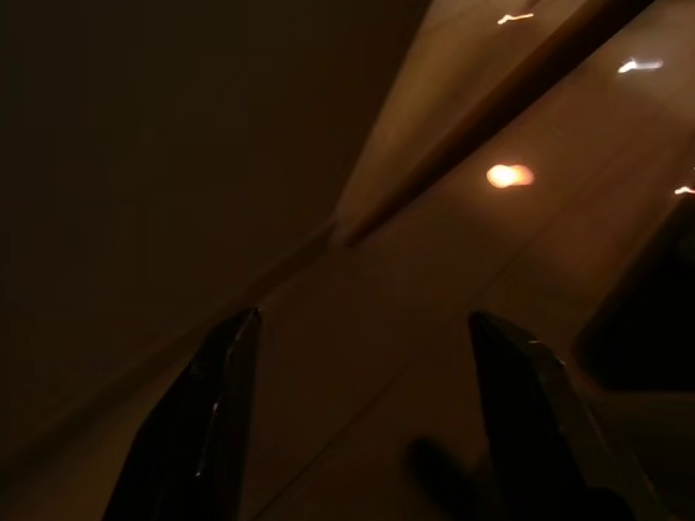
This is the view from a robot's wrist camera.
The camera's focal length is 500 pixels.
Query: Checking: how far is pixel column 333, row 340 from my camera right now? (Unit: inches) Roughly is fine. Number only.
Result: 34
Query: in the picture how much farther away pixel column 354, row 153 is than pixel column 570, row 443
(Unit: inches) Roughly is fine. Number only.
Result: 27
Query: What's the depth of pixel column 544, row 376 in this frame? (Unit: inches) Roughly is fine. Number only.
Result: 3
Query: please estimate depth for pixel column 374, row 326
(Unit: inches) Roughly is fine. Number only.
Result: 35
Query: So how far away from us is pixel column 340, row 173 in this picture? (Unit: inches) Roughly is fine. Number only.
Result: 31
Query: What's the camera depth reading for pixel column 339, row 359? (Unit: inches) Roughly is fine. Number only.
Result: 34
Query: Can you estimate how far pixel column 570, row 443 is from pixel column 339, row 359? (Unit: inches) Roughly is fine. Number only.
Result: 32
